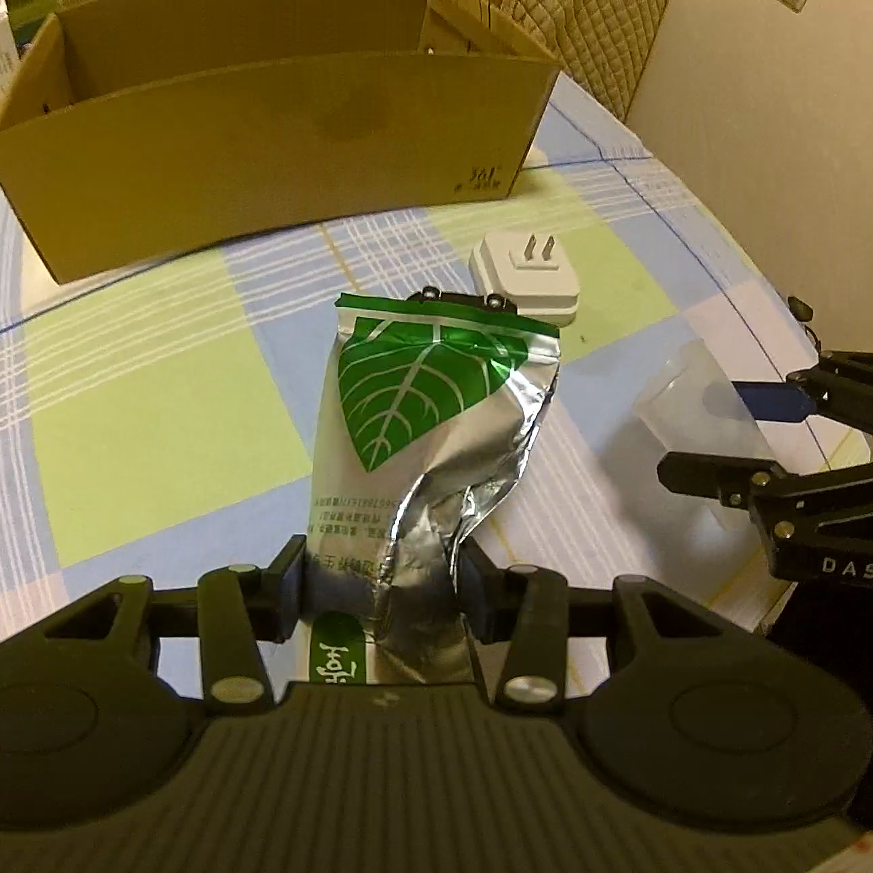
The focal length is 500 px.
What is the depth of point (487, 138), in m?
0.286
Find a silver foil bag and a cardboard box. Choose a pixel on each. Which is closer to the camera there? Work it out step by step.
Silver foil bag: at (434, 401), depth ≈ 13.9 cm
Cardboard box: at (154, 128), depth ≈ 20.4 cm
Comparison: 13.9 < 20.4
Closer to the camera: silver foil bag
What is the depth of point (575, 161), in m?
0.394
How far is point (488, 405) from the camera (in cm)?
13.8
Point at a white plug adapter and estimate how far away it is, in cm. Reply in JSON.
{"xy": [516, 264], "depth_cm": 28.6}
